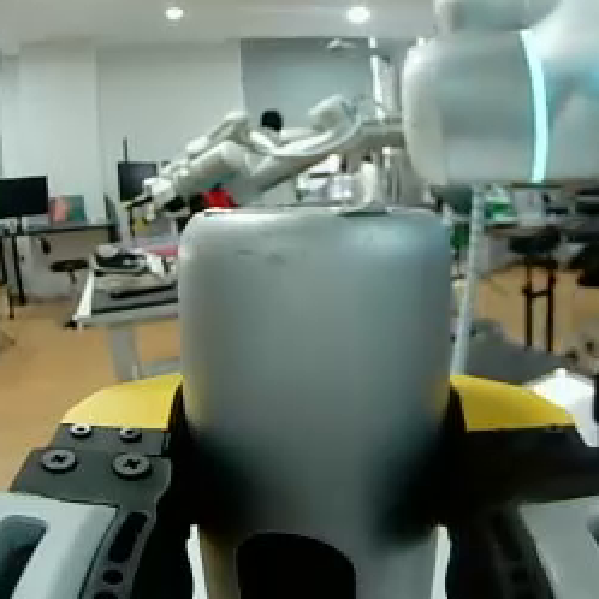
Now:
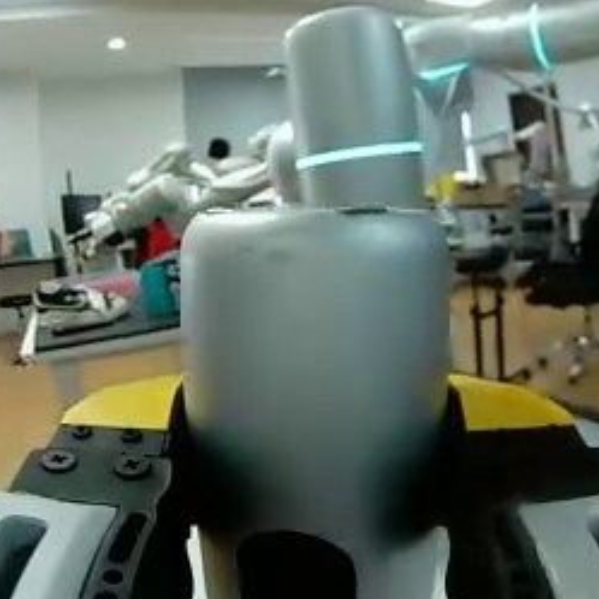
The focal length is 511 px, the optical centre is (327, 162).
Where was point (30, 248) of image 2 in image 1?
[84, 214]
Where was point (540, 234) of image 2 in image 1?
[593, 217]
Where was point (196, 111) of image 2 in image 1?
[255, 81]
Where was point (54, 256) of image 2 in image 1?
[108, 222]
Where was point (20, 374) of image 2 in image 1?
[71, 336]
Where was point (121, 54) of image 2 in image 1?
[179, 24]
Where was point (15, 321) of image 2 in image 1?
[67, 285]
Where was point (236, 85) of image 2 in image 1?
[297, 55]
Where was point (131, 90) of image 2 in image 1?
[189, 59]
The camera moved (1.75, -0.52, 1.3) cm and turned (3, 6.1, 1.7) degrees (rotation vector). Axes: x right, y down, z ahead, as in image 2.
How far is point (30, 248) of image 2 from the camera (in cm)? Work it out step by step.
Same point in image 1: (84, 214)
Lens distortion: too large to triangulate
Depth ≈ 403.3 cm
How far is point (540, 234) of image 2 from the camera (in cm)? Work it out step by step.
Same point in image 1: (593, 217)
Lens distortion: too large to triangulate
Depth ≈ 431.5 cm
